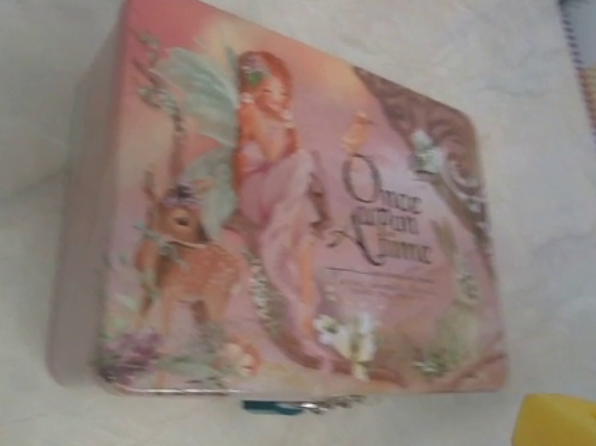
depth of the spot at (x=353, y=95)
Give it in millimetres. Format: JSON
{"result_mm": 299}
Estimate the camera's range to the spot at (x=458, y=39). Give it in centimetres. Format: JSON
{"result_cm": 56.0}
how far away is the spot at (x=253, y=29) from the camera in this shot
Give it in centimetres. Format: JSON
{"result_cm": 26.4}
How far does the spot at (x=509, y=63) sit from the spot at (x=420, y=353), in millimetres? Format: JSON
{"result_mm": 450}
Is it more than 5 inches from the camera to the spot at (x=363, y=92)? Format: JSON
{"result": true}
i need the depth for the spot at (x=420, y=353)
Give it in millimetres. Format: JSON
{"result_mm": 280}
